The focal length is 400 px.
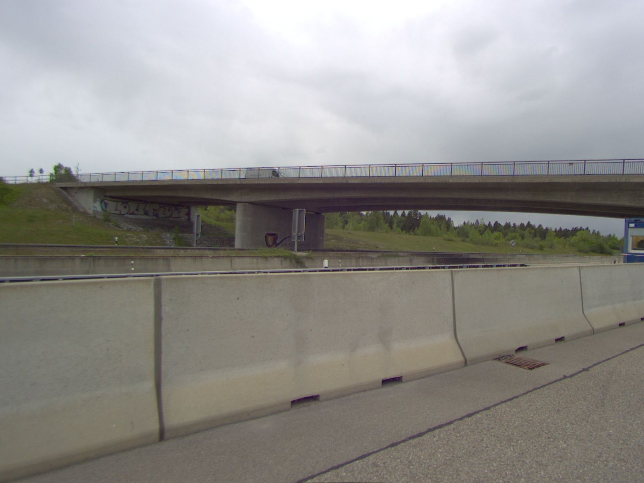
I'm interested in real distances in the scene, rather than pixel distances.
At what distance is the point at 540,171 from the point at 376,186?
14.6m

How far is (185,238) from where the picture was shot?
47944mm

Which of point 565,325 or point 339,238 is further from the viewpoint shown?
point 339,238

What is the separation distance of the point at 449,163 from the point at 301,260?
53.5 ft

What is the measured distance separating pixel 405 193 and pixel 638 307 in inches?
1173

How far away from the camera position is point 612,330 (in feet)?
22.4

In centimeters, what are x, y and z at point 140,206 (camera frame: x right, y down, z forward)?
(-2630, -487, 5969)

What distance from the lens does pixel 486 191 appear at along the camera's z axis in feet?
112

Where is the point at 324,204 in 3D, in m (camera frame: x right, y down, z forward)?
(0.33, -4.18, 46.91)

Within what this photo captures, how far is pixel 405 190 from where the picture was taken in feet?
122

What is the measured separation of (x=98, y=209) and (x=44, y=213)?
7640mm

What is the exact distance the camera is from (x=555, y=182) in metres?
30.2

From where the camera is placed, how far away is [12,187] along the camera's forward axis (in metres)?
52.8

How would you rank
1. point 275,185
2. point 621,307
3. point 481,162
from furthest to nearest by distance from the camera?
1. point 275,185
2. point 481,162
3. point 621,307

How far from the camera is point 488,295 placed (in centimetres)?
542

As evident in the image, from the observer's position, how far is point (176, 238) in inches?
1926

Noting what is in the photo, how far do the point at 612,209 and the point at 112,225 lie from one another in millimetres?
56004

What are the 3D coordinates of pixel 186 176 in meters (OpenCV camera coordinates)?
(-15.63, -7.29, 47.23)

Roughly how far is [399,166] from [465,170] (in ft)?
19.3

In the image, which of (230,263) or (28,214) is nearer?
(230,263)

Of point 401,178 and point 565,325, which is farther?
point 401,178

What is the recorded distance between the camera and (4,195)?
169 ft

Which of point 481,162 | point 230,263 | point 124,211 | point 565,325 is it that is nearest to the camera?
point 565,325
